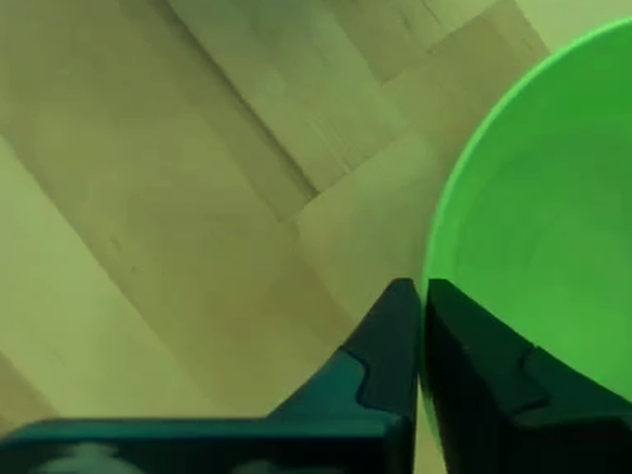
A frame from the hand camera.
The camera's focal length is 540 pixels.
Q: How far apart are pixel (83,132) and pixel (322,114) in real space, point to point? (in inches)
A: 2.4 in
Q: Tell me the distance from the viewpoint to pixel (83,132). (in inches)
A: 5.7 in
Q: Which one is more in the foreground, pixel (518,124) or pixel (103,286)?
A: pixel (518,124)
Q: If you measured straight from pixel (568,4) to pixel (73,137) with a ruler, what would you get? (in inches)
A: 5.4 in
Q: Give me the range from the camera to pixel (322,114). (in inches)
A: 5.6 in
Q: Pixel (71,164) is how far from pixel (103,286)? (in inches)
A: 1.3 in
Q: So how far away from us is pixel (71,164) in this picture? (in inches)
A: 5.8 in
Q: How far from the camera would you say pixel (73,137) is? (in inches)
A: 5.7 in
